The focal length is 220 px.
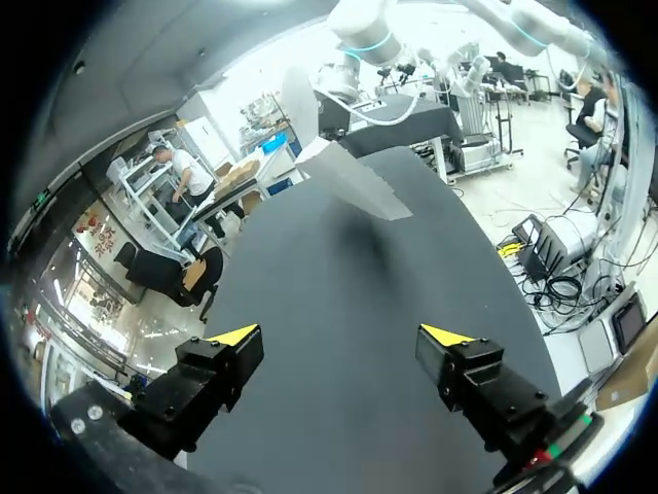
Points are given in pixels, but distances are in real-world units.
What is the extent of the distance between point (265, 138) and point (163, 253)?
287.8 cm

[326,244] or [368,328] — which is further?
[326,244]

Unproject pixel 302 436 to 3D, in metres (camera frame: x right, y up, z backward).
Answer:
(-0.054, -0.275, -0.237)

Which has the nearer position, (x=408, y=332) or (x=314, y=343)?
(x=408, y=332)

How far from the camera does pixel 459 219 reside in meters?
0.39

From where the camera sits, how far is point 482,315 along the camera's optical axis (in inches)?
10.15

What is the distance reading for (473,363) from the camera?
0.203ft

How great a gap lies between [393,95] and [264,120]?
10.685 ft

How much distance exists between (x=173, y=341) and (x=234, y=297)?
2.13m

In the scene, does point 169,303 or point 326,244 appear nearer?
point 326,244

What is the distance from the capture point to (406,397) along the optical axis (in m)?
0.23

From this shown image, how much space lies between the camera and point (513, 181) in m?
1.31

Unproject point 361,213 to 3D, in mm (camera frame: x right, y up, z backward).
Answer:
(57, 104, -539)

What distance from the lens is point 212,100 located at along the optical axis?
9.849ft

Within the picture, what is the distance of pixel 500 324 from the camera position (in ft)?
0.77

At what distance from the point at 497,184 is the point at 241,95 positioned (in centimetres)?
477.3

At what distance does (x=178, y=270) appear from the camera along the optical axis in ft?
4.78

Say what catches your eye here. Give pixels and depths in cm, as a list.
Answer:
- box (350, 179): 23.7 cm
